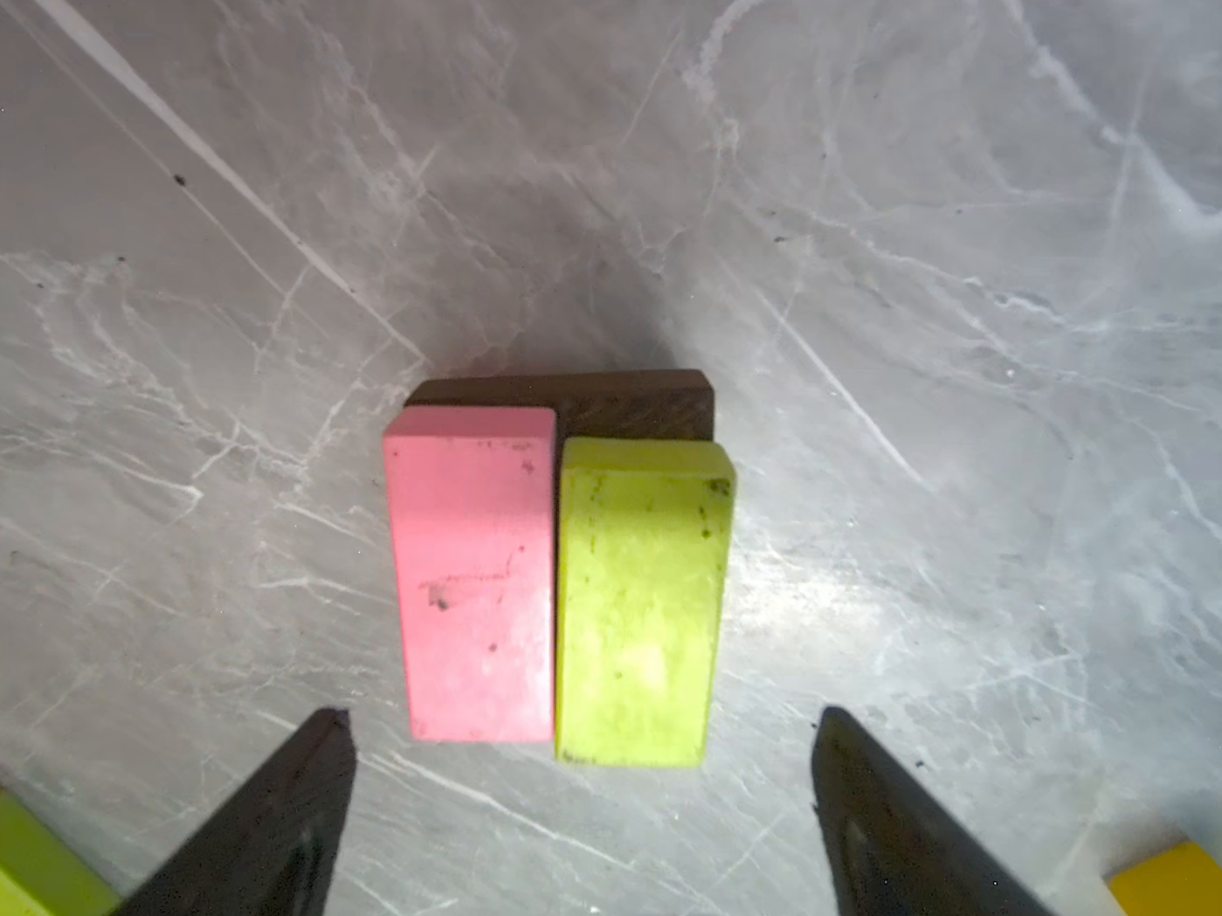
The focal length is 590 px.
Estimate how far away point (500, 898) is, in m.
0.195
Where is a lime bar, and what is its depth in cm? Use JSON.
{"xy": [645, 495], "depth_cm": 10.2}
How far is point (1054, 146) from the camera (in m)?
0.125
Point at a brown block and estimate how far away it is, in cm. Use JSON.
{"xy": [634, 404], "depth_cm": 11.2}
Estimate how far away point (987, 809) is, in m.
0.181
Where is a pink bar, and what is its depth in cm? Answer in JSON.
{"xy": [472, 458], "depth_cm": 10.1}
